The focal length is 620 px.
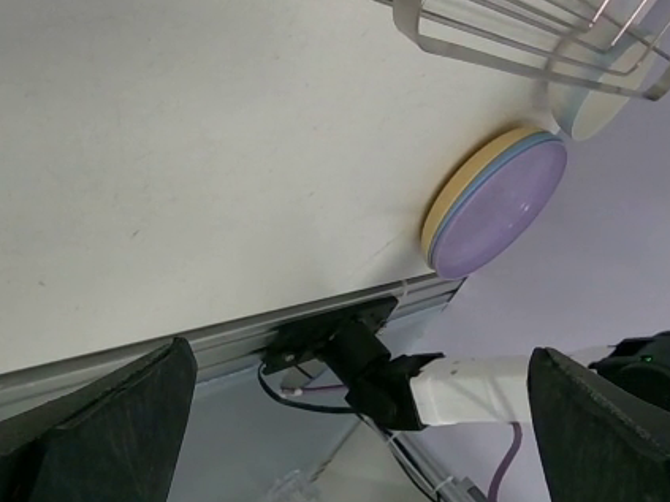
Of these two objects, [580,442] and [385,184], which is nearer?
[580,442]

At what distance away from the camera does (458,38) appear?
470 mm

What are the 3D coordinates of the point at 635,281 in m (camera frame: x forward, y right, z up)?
(0.756, 0.382, -0.038)

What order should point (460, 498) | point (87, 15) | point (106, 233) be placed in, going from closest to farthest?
point (87, 15)
point (106, 233)
point (460, 498)

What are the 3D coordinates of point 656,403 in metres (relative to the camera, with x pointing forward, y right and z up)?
(0.420, 0.230, -0.108)

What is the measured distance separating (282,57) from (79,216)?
145 mm

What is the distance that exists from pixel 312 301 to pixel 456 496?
1.693 ft

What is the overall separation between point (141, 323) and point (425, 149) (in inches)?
11.13

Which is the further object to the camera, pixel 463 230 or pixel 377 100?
pixel 463 230

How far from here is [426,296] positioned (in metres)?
0.860

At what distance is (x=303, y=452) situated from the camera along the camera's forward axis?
3.284 feet

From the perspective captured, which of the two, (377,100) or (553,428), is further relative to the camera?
(377,100)

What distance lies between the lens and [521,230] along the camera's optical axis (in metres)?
0.761

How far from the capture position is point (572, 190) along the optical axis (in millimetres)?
797

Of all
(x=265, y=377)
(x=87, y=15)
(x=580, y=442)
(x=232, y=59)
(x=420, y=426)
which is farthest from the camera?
(x=265, y=377)

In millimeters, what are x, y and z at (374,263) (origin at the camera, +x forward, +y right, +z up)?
(664, 43, -14)

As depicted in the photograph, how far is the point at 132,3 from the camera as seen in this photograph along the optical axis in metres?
0.287

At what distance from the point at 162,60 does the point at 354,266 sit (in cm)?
35.3

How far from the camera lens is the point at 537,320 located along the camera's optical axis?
850 millimetres

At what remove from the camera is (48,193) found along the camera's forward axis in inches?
12.98

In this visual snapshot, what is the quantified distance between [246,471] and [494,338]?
405mm

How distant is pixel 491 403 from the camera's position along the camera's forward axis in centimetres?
54.6

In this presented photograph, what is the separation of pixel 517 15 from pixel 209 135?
27.0cm
